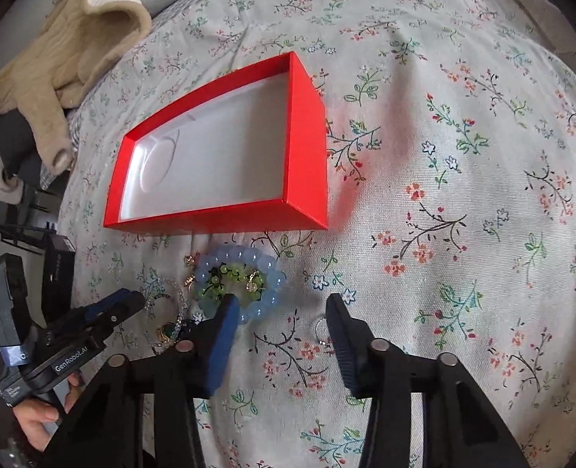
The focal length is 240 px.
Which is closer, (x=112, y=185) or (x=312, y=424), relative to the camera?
(x=312, y=424)

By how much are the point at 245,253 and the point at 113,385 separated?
4.61 inches

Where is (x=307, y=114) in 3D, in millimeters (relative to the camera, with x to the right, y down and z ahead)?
(11, -65, 119)

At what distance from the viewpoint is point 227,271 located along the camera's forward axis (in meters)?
0.17

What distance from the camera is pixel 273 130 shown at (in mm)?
121

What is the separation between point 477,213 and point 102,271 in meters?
0.38

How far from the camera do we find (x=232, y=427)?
13.1cm

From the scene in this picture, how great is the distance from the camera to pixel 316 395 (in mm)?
120

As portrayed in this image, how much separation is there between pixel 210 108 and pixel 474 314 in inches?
8.53

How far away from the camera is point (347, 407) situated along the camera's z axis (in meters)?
0.11

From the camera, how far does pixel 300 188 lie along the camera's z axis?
0.341 feet

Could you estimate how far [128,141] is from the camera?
0.18 metres

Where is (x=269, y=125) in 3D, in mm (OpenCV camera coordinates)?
(-10, -60, 123)

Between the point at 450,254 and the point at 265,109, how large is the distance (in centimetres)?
13.4

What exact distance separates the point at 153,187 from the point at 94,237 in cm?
19.5

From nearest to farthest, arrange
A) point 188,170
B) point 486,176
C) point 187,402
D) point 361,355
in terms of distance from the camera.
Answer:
point 187,402 < point 361,355 < point 486,176 < point 188,170

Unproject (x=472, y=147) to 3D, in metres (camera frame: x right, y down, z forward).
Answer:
(0.120, -0.057, 0.114)

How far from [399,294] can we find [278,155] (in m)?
0.10

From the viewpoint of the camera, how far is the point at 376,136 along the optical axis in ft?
0.47

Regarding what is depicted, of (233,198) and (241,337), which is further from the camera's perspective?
(241,337)

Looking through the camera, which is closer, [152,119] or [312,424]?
[312,424]

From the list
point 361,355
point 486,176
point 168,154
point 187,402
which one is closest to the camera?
point 187,402

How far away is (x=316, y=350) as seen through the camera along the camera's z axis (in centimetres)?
13.0
